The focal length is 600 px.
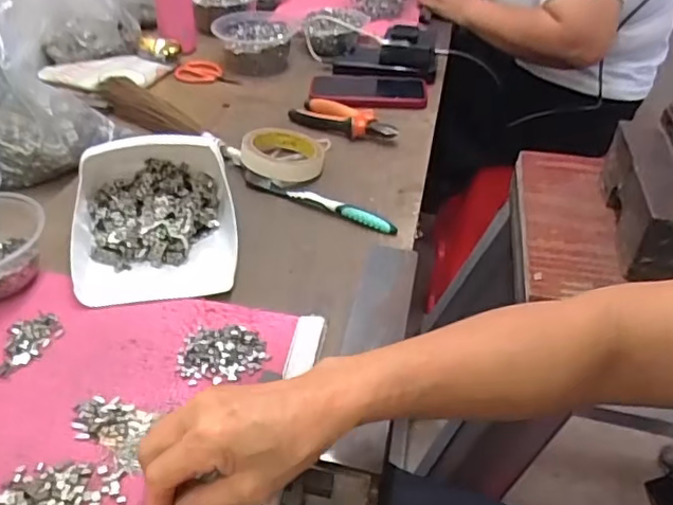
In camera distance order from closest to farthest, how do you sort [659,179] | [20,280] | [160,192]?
1. [20,280]
2. [160,192]
3. [659,179]

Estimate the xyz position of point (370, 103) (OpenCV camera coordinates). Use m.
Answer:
(0.045, -0.209, 0.855)

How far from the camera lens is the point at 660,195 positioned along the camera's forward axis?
630mm

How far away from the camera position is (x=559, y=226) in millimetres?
719

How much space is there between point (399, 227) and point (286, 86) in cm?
36.2

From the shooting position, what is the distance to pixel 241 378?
18.33 inches

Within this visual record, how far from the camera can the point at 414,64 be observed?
91.7cm

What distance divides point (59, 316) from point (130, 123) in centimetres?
36.6

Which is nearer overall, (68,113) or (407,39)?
(68,113)

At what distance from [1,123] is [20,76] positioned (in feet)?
0.21

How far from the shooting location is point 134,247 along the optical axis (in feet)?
1.85

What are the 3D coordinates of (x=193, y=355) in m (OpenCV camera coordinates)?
(-0.116, 0.082, 0.475)

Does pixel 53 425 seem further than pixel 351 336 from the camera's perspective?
No

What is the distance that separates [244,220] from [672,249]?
16.47 inches

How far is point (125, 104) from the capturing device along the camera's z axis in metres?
0.80

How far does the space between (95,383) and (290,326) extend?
0.16 meters

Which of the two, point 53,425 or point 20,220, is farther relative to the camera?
point 20,220

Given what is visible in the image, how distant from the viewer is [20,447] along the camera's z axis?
0.41 m

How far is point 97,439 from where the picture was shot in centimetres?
41.4

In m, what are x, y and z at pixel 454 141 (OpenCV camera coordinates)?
(0.228, -0.219, 1.226)

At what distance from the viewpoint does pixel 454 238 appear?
145.5cm

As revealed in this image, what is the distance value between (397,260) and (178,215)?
218 millimetres

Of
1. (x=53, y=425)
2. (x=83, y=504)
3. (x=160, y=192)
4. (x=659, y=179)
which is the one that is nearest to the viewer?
(x=83, y=504)
